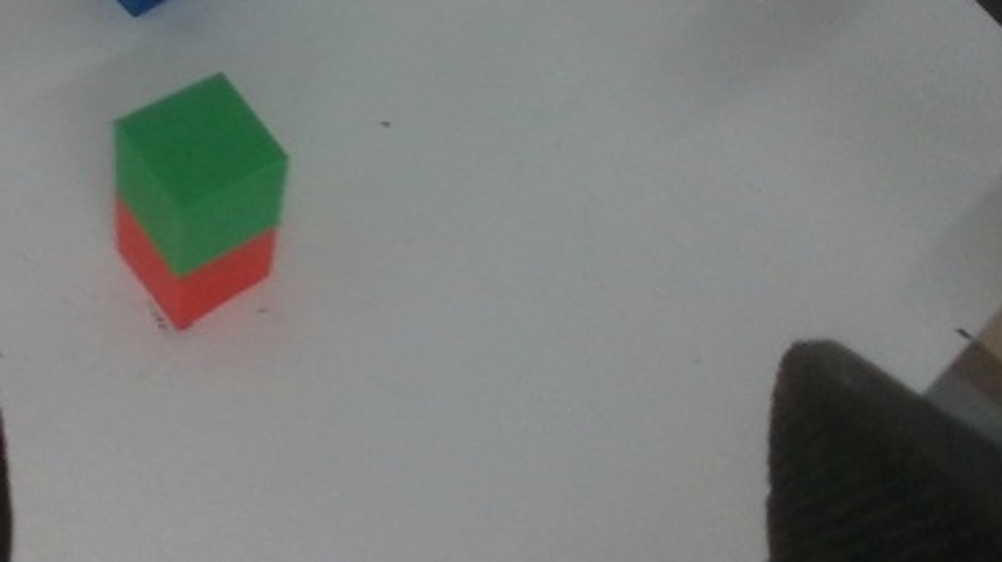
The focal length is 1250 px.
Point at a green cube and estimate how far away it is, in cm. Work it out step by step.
Location: (200, 156)
Opposite edges: (162, 99), (240, 246)
Size in pixels = √((240 - 162)² + (246 - 99)²) = 166 px
True size ≈ 7.0 cm
Distance = focal length · true size / size in pixels = 1250 · 7.0 / 166 = 52.7 cm
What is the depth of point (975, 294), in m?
0.592
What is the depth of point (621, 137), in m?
0.626
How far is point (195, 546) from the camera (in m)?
0.492
